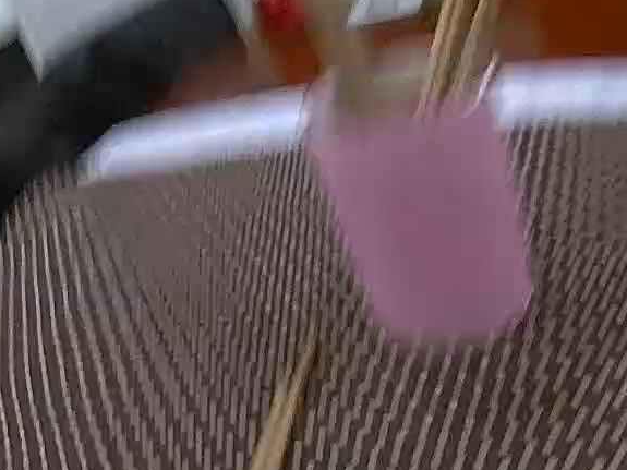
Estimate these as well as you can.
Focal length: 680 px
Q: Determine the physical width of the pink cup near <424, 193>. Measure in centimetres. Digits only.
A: 7.6
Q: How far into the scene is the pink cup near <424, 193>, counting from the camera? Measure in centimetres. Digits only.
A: 25.2
